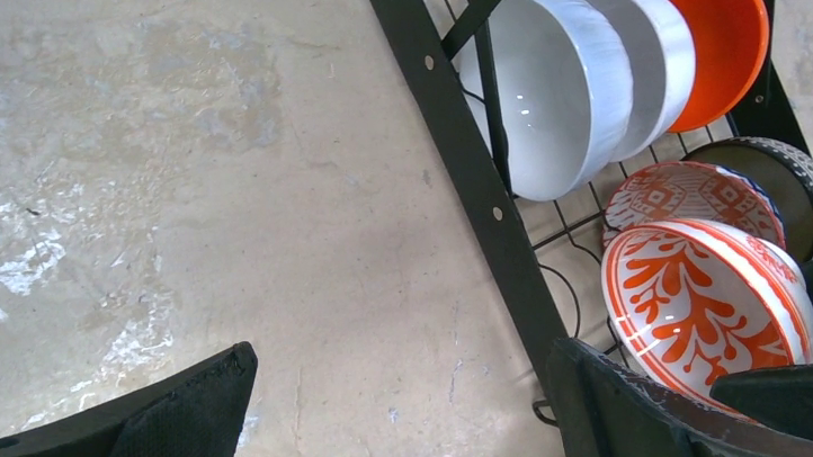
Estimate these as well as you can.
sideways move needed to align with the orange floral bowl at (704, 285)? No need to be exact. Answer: 15 cm to the right.
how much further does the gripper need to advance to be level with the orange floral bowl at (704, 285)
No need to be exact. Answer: 9 cm.
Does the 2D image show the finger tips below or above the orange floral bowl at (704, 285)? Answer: Below.
